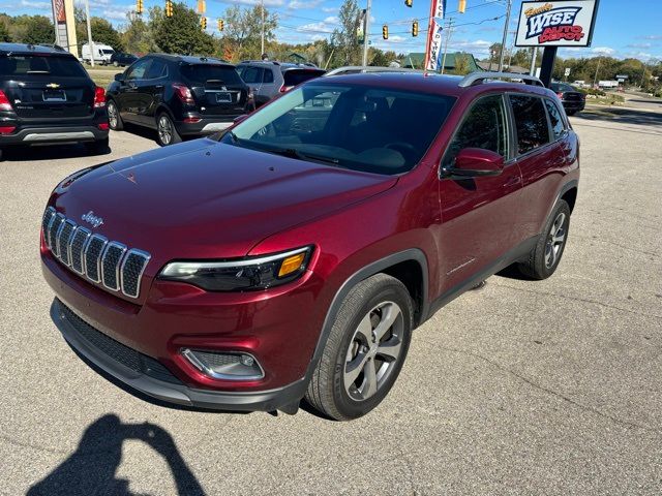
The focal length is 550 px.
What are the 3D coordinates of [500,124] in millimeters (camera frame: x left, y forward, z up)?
(-1192, 3848, 871)

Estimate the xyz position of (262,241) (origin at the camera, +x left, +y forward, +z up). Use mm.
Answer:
(288, 2287, 28)

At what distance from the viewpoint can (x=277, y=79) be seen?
13.3m

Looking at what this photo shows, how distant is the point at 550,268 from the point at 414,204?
277 centimetres

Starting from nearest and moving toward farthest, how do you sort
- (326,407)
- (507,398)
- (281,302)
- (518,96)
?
(281,302)
(326,407)
(507,398)
(518,96)

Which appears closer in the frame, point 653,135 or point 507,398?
point 507,398

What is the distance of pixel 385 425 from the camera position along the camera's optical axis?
2.89 meters

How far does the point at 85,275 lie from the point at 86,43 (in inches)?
2629

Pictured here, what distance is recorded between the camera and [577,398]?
3244 millimetres

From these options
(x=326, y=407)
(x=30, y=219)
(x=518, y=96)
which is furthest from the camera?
(x=30, y=219)

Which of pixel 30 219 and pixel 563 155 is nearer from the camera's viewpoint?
pixel 563 155

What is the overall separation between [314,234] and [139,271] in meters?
0.77

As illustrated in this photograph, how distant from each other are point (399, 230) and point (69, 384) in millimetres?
2021

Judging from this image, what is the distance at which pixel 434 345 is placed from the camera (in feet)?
12.3

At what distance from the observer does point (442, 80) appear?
3.85 m

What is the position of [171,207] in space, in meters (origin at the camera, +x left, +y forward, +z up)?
(0.76, 2.59, 0.19)

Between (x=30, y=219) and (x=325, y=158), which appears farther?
(x=30, y=219)

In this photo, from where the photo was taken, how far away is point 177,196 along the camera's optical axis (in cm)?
271

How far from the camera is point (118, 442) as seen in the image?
8.70 feet

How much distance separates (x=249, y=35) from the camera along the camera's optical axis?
2687 inches

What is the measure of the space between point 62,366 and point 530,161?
3519mm

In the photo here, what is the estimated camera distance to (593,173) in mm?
11266

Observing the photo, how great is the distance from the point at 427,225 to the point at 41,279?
314 cm
